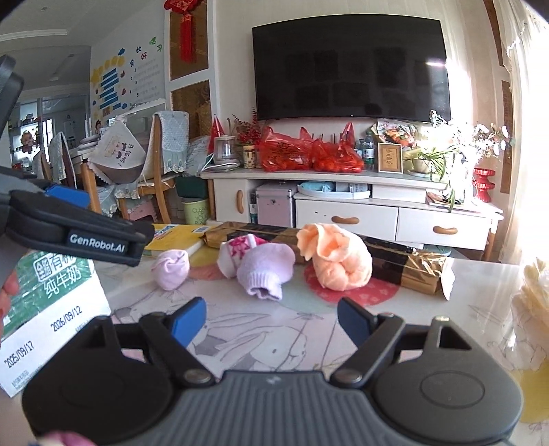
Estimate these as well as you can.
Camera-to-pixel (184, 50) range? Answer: about 1.53 m
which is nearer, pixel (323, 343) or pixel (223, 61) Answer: pixel (323, 343)
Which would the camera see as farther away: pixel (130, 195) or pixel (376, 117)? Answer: pixel (130, 195)
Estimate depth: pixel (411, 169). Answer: about 1.24 m
